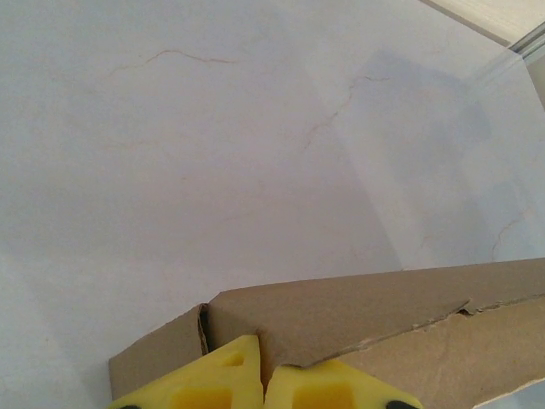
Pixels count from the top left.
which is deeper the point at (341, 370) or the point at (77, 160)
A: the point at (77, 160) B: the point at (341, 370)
A
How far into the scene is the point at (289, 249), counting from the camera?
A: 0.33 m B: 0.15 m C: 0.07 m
A
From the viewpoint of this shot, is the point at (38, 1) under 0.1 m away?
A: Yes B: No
B
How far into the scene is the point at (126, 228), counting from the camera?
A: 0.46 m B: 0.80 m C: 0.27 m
C
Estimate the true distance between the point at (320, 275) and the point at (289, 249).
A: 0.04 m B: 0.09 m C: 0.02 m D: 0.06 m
A
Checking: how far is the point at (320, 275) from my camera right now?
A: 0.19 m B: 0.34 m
B
